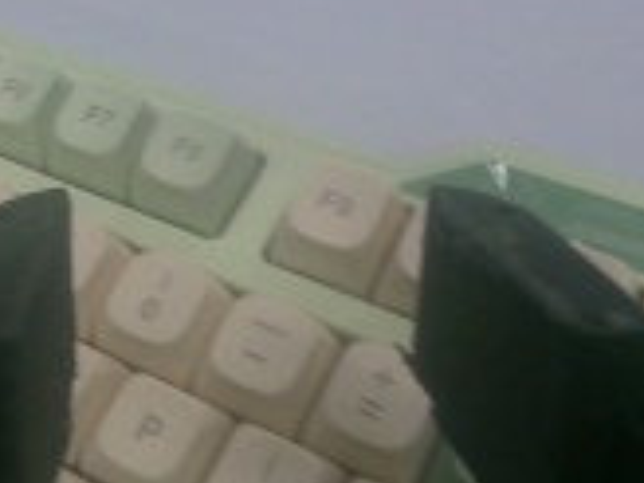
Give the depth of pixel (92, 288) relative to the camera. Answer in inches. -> About 5.3 inches from the camera.
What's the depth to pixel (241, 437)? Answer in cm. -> Approximately 12.3 centimeters.
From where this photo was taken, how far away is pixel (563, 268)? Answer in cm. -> 8.8 centimeters from the camera.
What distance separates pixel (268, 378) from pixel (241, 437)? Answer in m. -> Close to 0.010 meters.
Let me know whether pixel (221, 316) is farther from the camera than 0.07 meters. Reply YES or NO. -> YES.
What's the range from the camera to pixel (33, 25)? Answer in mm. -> It's 227 millimeters away.
